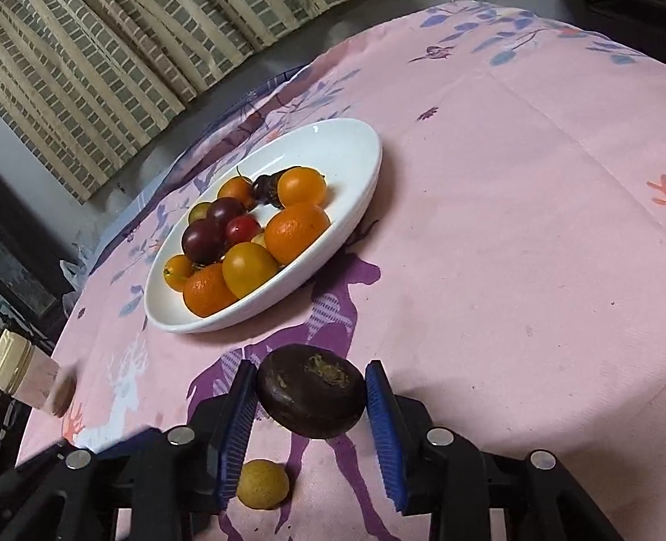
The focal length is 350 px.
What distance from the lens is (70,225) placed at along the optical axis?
1.33 metres

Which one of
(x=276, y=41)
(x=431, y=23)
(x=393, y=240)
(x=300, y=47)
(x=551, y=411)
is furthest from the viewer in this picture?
(x=300, y=47)

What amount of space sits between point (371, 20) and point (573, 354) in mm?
1105

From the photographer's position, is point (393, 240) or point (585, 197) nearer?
point (585, 197)

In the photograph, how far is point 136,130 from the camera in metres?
0.96

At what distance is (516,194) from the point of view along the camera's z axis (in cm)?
18.4

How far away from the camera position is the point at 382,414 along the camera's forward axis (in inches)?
3.62

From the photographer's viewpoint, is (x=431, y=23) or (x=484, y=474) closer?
(x=484, y=474)

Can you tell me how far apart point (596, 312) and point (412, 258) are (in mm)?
109

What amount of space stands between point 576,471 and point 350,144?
0.29m

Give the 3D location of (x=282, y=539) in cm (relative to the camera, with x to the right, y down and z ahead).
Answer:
(-2.2, 12.6, 12.9)

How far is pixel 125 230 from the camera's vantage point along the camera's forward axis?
60.7 cm

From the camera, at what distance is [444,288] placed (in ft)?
0.58

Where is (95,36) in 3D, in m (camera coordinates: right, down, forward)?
(-0.689, -0.710, 0.695)

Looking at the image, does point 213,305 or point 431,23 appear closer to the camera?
point 213,305

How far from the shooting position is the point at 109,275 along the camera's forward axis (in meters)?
0.53

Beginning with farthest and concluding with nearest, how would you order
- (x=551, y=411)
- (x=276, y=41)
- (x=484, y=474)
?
(x=276, y=41)
(x=551, y=411)
(x=484, y=474)

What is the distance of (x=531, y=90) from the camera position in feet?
0.76

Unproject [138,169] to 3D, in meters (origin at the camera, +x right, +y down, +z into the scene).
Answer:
(-0.746, -0.398, 1.181)

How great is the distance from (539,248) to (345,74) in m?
0.50

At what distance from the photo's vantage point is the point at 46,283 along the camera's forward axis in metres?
1.27

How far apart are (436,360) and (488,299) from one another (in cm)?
3.9

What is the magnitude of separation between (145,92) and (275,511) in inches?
42.64
